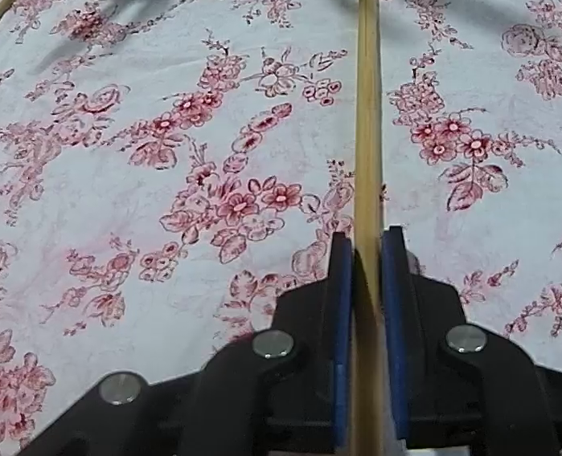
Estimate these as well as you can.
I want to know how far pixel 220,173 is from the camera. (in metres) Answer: 0.162 m.
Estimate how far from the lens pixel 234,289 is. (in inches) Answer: 5.5 in.
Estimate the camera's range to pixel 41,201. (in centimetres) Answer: 17.4 cm.
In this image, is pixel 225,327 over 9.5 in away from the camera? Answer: No.
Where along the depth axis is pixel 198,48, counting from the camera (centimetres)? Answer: 19.8 cm.
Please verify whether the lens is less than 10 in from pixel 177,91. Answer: Yes.
